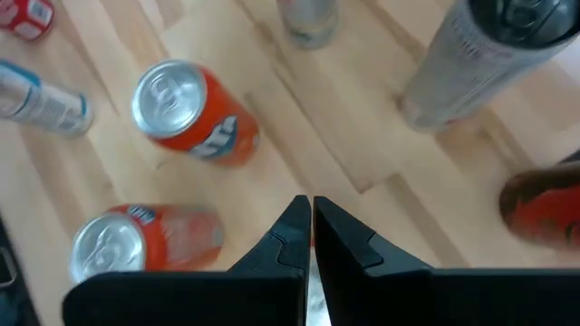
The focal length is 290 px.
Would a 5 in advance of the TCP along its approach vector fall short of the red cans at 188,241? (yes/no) no
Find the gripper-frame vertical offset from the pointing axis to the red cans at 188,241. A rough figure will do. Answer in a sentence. For the arm to point straight at the red cans at 188,241, its up/down shift in the gripper's own frame is 3 in down.
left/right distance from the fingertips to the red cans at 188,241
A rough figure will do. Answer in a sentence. The side offset from the fingertips to the red cans at 188,241 works out to 3 in left.
